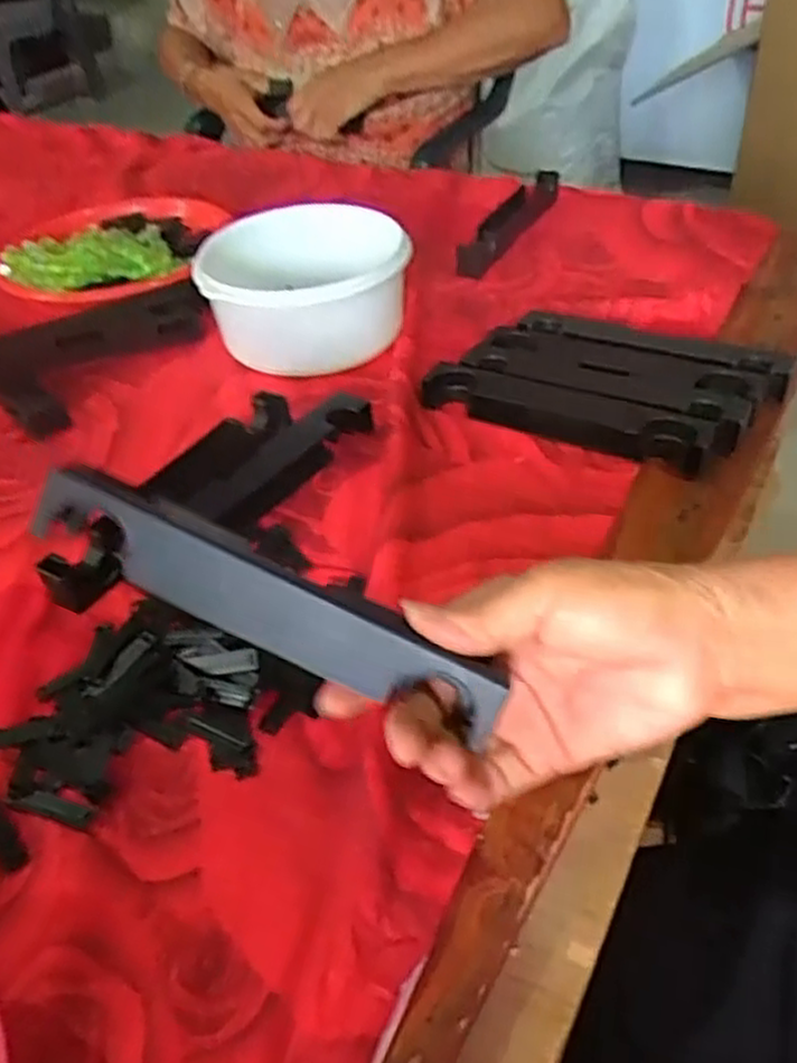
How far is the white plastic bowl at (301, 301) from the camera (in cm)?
65.1
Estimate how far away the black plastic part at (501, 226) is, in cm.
79.2
